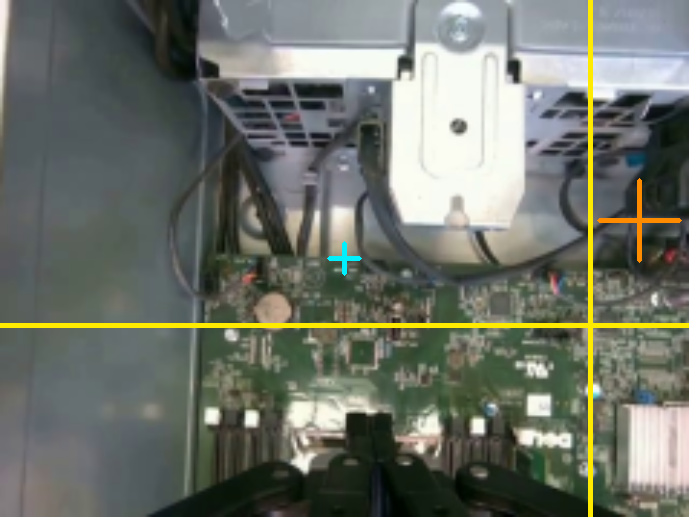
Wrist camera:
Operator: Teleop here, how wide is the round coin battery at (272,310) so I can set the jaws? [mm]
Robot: 20
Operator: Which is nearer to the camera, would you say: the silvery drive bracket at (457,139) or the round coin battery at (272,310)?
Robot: silvery drive bracket
